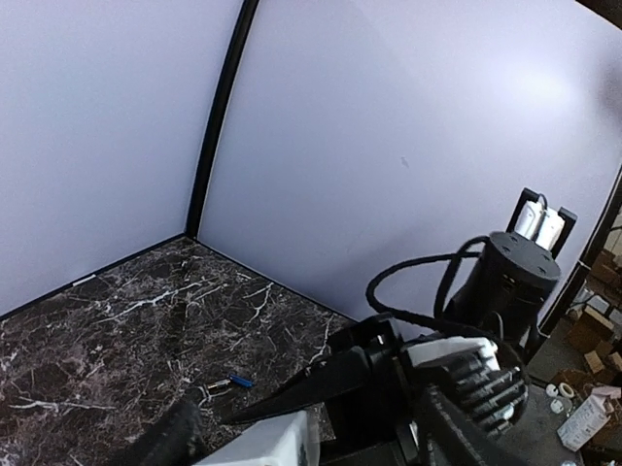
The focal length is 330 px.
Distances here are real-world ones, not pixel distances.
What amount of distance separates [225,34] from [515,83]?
710 mm

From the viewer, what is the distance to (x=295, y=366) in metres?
0.600

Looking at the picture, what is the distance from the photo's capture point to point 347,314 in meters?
0.887

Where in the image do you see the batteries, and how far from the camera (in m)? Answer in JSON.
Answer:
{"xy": [240, 381], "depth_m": 0.521}

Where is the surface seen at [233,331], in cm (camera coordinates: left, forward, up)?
(13.8, 63.7, -19.4)

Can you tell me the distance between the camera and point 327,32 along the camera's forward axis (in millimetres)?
702

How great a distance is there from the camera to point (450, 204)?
712 mm

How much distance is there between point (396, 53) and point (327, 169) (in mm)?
325

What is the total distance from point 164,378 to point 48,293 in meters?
0.326

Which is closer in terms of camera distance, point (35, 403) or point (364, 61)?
point (35, 403)

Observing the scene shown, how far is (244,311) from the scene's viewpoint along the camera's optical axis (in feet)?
2.316

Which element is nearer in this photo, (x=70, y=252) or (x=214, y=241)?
(x=70, y=252)

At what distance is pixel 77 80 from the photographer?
1.443 feet

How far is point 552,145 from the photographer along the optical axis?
0.581 metres

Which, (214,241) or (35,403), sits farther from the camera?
(214,241)

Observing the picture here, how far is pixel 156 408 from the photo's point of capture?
1.380 feet

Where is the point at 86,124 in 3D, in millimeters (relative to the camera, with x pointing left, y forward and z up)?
(399, 504, 202)

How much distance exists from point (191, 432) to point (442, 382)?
0.086 m
